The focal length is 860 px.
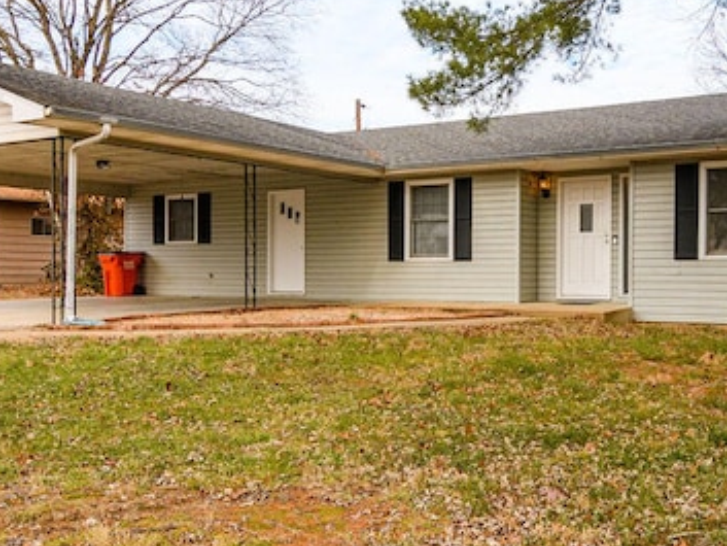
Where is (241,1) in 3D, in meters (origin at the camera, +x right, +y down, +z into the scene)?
(-3.09, -6.93, 21.59)

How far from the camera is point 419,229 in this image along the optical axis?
44.5 feet

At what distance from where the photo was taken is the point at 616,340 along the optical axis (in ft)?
29.6

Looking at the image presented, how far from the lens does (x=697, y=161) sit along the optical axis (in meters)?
10.8

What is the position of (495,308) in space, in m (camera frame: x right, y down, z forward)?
(1.87, 0.49, 12.22)

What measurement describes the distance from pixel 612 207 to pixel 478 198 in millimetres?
1953

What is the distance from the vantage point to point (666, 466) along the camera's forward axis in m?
4.33

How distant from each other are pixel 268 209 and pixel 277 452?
10.6 meters

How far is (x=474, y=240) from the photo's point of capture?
1291 centimetres

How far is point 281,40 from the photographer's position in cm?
2248

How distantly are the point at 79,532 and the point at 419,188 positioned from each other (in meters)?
10.4

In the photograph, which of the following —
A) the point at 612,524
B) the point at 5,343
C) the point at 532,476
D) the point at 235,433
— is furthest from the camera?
the point at 5,343

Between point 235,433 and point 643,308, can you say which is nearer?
point 235,433

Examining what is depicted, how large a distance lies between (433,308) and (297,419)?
24.4 ft

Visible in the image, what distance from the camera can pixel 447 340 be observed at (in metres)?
9.02

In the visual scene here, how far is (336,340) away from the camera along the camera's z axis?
352 inches

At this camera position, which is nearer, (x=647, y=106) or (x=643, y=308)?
(x=643, y=308)

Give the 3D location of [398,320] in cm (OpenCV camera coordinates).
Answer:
(45, 59, 1094)

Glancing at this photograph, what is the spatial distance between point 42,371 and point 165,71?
622 inches

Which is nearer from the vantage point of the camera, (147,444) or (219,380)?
(147,444)

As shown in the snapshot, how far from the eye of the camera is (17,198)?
22.5 meters

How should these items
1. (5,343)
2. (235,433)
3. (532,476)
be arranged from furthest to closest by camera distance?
1. (5,343)
2. (235,433)
3. (532,476)

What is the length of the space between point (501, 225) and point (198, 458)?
868cm
